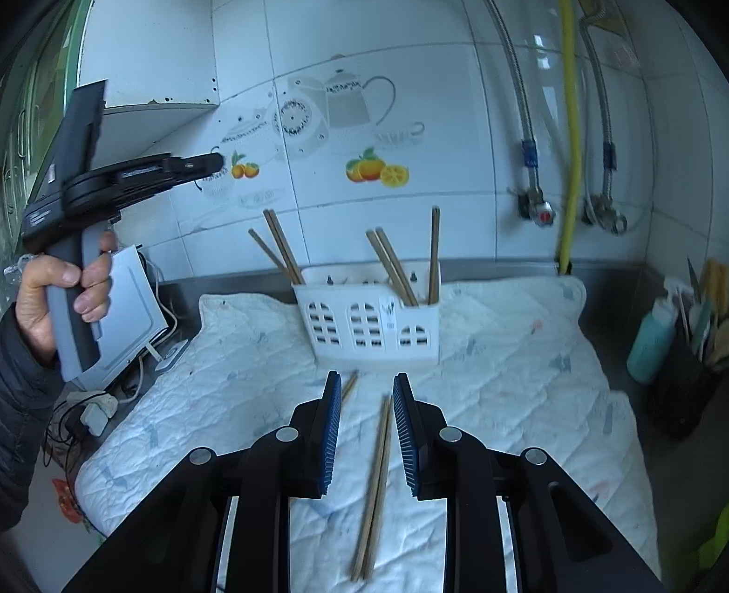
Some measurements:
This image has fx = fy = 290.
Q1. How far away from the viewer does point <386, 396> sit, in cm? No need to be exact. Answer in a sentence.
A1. From the lens, point <386, 396> is about 36 centimetres away.

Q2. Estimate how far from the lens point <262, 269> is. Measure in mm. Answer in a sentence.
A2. The distance from the camera to point <262, 269> is 562 millimetres.

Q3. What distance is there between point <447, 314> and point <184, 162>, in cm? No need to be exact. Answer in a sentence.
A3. A string stretched from point <447, 314> to point <184, 162> would measure 42 centimetres.

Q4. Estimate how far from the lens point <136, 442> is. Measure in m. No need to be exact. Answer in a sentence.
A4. Measured from the camera, point <136, 442> is 0.30 metres away.

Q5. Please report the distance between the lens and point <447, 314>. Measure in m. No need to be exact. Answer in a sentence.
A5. The distance from the camera to point <447, 314> is 0.46 metres.

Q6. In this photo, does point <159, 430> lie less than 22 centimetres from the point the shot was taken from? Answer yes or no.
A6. no

